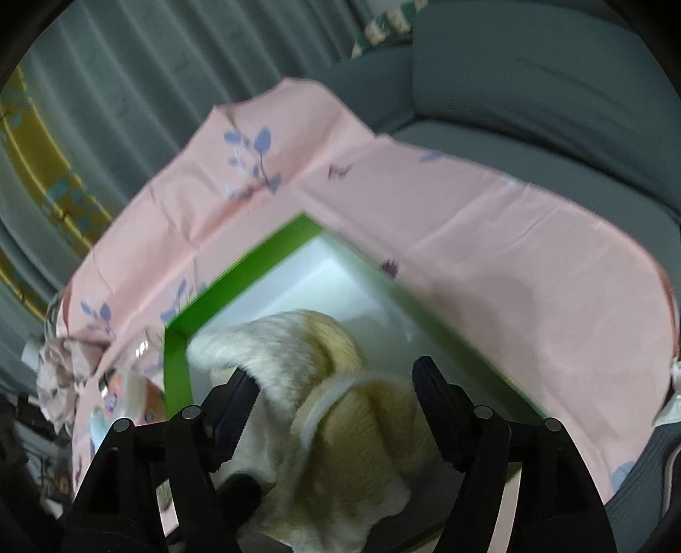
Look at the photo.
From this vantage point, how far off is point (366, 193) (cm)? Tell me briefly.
Maybe 37.8 cm.

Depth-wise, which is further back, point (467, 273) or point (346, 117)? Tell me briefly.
Point (346, 117).

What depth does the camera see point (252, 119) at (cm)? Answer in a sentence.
It's 45.4 cm away.

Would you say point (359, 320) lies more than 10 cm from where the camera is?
yes

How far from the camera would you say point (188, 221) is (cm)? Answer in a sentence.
That's 50.0 cm.

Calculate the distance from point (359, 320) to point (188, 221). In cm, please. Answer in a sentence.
It's about 47.4 cm.

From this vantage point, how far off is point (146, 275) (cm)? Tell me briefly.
Roughly 49.8 cm from the viewpoint.

